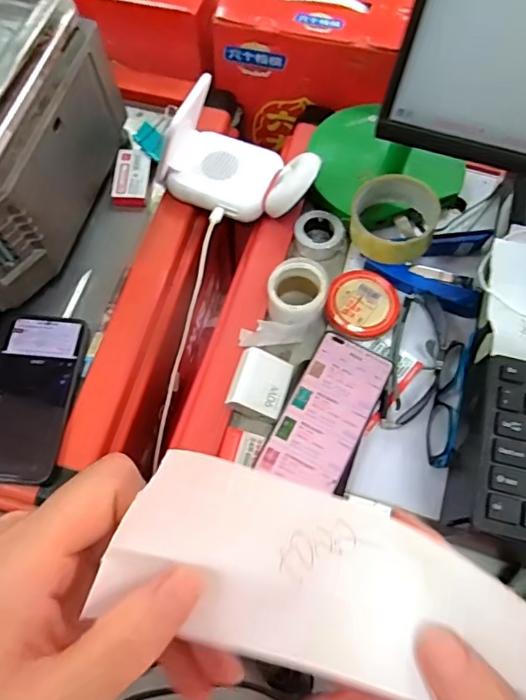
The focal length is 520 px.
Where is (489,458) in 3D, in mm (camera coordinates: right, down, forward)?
(156, 74, 359)

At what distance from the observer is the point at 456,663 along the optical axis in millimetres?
167

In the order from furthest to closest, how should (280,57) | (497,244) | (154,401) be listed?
(280,57)
(154,401)
(497,244)

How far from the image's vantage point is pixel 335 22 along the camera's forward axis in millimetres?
590

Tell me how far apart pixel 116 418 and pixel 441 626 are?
0.381m

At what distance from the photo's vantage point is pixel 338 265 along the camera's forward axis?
577mm

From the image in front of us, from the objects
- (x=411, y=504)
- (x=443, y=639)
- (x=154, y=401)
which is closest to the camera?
(x=443, y=639)

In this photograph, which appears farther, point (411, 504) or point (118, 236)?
point (118, 236)

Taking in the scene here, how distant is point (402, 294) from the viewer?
20.60 inches

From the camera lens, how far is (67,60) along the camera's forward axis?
46.8 cm

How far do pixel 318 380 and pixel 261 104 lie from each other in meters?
0.405

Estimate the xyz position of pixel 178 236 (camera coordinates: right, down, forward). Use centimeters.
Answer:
(-9.1, -12.2, 56.3)

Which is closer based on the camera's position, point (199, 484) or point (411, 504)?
point (199, 484)

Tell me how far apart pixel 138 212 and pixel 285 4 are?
295 mm

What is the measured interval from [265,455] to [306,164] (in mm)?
292

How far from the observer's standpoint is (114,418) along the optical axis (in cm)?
49.4

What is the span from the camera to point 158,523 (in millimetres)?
151

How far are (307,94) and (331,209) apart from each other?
0.210 m

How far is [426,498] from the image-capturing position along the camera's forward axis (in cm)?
46.1

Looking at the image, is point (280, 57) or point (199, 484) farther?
point (280, 57)

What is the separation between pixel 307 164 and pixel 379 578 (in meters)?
0.438

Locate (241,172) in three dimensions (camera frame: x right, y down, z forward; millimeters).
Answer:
(-23, -191, 561)

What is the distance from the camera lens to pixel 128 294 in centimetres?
53.8
